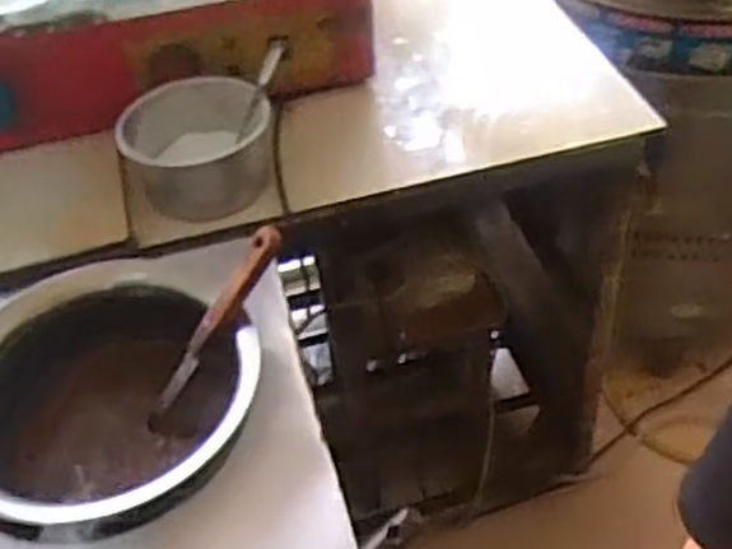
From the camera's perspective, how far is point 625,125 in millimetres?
1021

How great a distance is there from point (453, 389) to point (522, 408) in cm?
12.3

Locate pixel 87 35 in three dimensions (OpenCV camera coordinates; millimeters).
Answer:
(-303, -261, 997)

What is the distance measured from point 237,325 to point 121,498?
19.2 centimetres

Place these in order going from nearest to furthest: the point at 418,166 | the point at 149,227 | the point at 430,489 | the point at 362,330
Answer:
the point at 149,227 < the point at 418,166 < the point at 362,330 < the point at 430,489

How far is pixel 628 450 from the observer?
1.615 metres

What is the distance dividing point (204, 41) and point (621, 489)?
3.266 feet

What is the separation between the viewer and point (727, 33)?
45.70 inches

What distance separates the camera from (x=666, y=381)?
1.658m

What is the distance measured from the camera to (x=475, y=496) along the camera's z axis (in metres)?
1.509

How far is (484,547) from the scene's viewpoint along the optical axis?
4.869 feet

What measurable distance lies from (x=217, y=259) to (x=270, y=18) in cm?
30.2

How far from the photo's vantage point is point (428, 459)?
4.957 ft

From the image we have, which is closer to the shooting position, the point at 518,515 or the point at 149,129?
the point at 149,129

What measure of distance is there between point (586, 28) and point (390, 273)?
0.439m

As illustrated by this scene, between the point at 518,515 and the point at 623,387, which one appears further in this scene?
the point at 623,387

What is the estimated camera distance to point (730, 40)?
3.836ft

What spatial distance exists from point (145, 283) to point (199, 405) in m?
0.124

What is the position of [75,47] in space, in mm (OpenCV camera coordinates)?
(-319, -249, 1007)

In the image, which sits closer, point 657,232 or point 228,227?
point 228,227

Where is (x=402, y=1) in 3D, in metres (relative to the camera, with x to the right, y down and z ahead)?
(0.062, -0.454, 1.514)

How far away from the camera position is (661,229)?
1420mm

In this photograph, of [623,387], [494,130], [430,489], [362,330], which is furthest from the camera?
[623,387]
